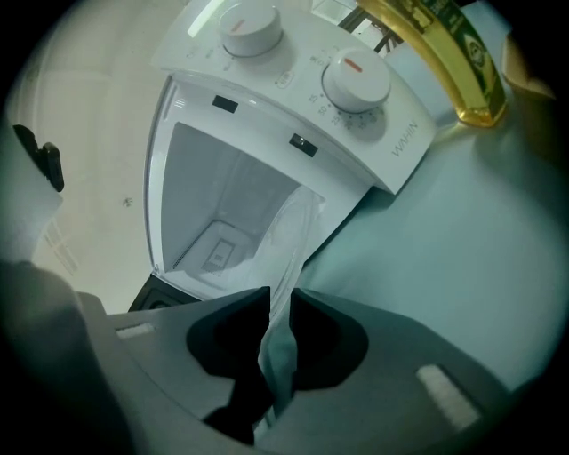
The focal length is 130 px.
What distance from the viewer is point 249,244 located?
0.428 metres

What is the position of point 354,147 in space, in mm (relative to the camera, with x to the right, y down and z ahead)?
(49, -51, 78)

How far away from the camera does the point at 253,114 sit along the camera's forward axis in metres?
0.093

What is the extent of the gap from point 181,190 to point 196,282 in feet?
0.631

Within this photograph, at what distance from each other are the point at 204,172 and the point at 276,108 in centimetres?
19.5

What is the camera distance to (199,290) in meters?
0.237

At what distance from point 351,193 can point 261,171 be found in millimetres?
291

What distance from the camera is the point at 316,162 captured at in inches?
4.42

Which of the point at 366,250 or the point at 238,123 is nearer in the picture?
the point at 238,123

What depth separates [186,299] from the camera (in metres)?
0.213

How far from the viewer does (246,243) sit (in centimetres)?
42.9

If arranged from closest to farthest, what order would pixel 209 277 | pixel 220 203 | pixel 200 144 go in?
1. pixel 200 144
2. pixel 209 277
3. pixel 220 203

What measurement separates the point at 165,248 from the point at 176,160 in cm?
15.6

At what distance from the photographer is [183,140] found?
0.387ft

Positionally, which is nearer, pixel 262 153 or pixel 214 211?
pixel 262 153

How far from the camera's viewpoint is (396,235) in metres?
0.094

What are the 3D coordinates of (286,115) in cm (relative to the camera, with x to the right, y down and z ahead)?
(0.3, -7.9, 8.3)
